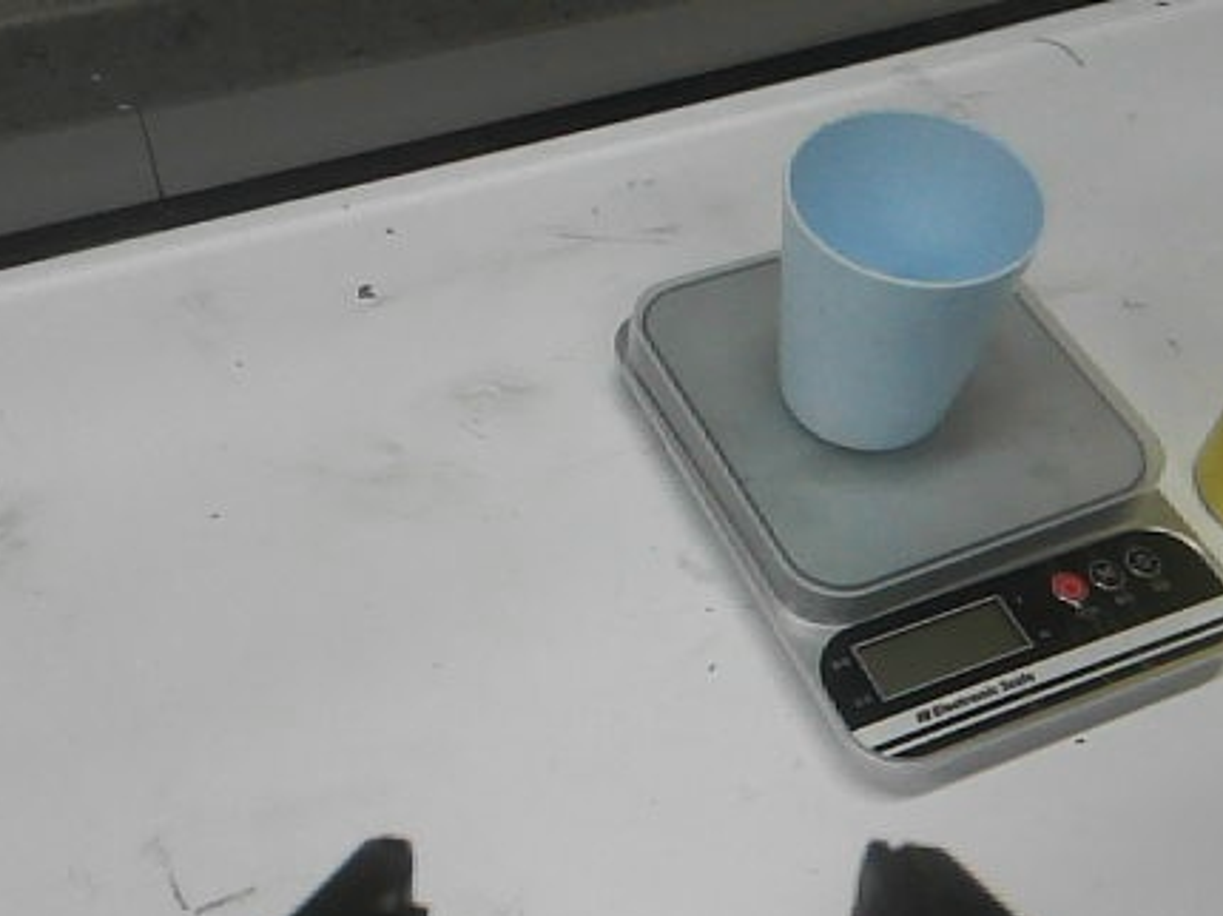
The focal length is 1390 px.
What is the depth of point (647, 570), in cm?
46.6
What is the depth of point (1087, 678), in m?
0.428
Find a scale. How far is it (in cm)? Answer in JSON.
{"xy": [985, 590], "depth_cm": 44.3}
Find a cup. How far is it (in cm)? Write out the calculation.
Pixel: (908, 234)
Edges: (905, 441), (916, 111)
Apparent size = sqrt((916 - 905)^2 + (441 - 111)^2) = 330 px
True size ≈ 9.8 cm
Distance = focal length * true size / apparent size = 1390 * 9.8 / 330 = 41.3 cm
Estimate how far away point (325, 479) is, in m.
0.480
